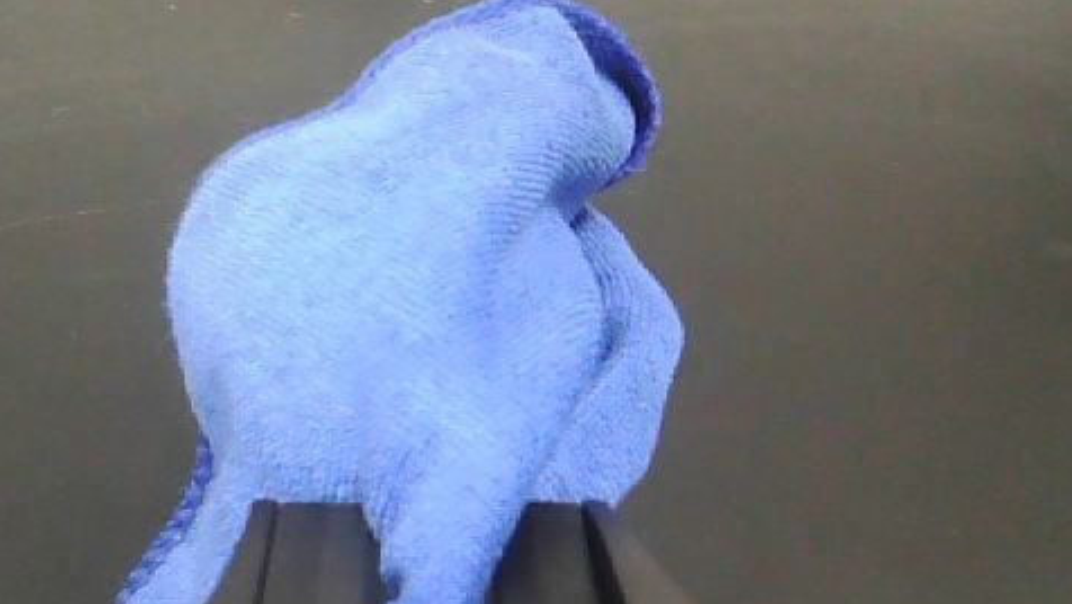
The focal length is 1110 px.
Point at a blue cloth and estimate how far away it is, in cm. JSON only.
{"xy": [422, 339], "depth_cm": 12.3}
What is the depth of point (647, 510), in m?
0.362
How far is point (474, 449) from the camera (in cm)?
11.4
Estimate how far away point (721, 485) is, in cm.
36.8
